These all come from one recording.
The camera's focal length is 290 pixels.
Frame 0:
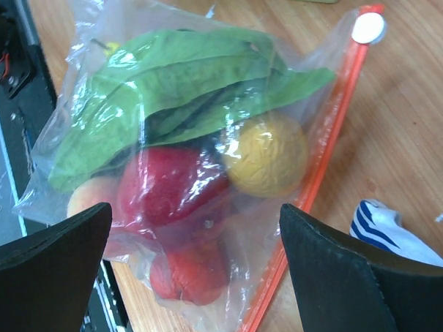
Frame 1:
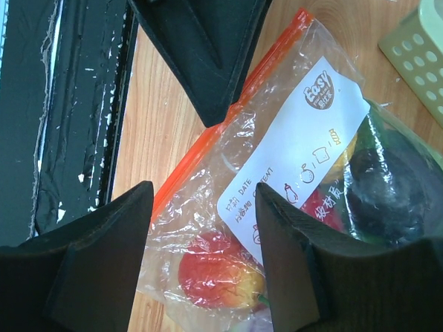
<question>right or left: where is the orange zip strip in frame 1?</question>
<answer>right</answer>
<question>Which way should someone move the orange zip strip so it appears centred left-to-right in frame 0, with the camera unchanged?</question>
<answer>left</answer>
